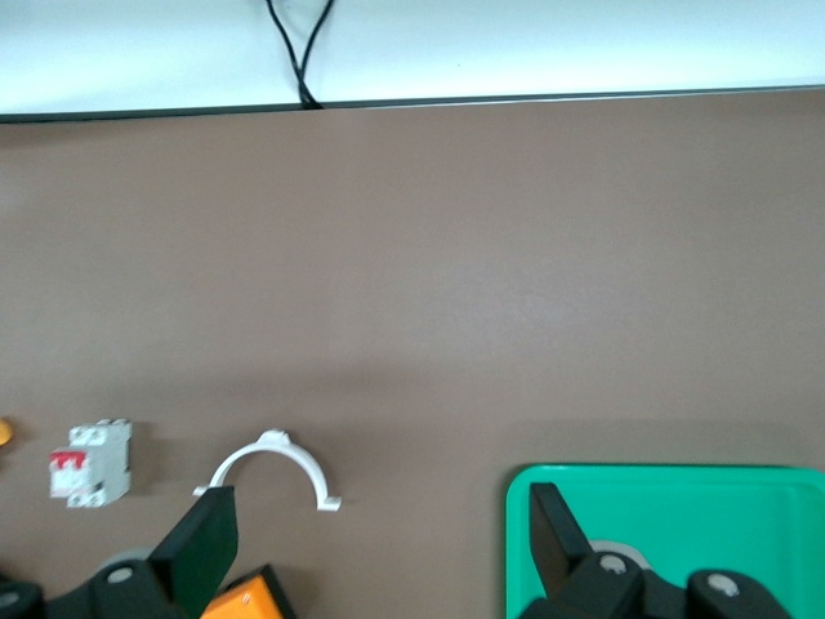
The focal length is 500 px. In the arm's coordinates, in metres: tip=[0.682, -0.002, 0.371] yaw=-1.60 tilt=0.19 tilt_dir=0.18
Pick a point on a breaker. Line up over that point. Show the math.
Breaker: pixel (90, 470)
Going straight down, the gripper lands at: (417, 392)
Offset right in the picture ~ -0.315 m
Offset up in the picture ~ -0.066 m
Picture right, in the arm's axes = (cos(yaw), sin(yaw)) = (cos(-1.60), sin(-1.60)) = (-0.029, -1.000)
Picture up, in the arm's axes = (-sin(yaw), cos(yaw)) = (1.000, -0.029)
Move = offset right * picture right + offset up * picture up = -0.315 * (-0.029, -1.000) + (-0.066) * (1.000, -0.029) = (-0.057, 0.317) m
Target = tip + move = (0.682, -0.002) + (-0.057, 0.317) = (0.625, 0.315) m
Distance to move = sqrt((-0.057)**2 + 0.317**2) = 0.322 m
Lined up already (within 0.02 m)? 0.322 >= 0.02, so no
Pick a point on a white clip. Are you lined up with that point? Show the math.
White clip: pixel (273, 441)
Going straight down, the gripper lands at: (417, 392)
Offset right in the picture ~ -0.152 m
Offset up in the picture ~ -0.049 m
Picture right, in the arm's axes = (cos(yaw), sin(yaw)) = (cos(-1.60), sin(-1.60)) = (-0.029, -1.000)
Picture up, in the arm's axes = (-sin(yaw), cos(yaw)) = (1.000, -0.029)
Move = offset right * picture right + offset up * picture up = -0.152 * (-0.029, -1.000) + (-0.049) * (1.000, -0.029) = (-0.045, 0.153) m
Target = tip + move = (0.682, -0.002) + (-0.045, 0.153) = (0.637, 0.151) m
Distance to move = sqrt((-0.045)**2 + 0.153**2) = 0.159 m
Lined up (within 0.02 m)? 0.159 >= 0.02, so no
